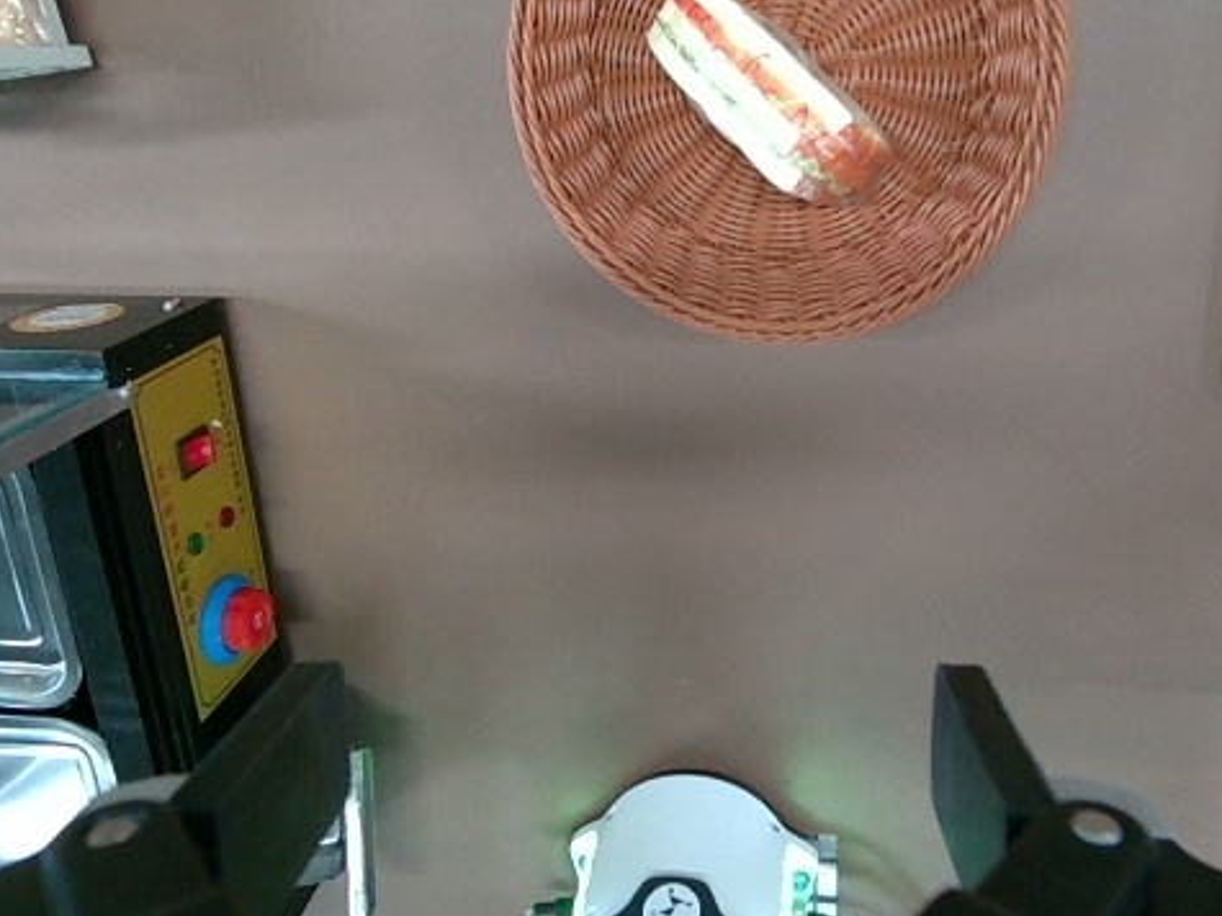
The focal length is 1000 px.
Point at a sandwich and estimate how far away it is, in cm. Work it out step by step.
Location: (765, 91)
Opposite edges: (721, 134), (797, 53)
Size in the image = √((797 - 721)² + (134 - 53)²) = 111 px
True size ≈ 5.3 cm
Depth = focal length · true size / size in the image = 1000 · 5.3 / 111 = 47.7 cm
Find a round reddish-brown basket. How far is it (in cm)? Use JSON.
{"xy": [613, 171], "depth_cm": 58.4}
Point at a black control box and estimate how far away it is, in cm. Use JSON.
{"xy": [201, 528], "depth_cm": 63.2}
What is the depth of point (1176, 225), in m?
0.574
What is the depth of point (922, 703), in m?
0.699
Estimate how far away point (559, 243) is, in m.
0.617
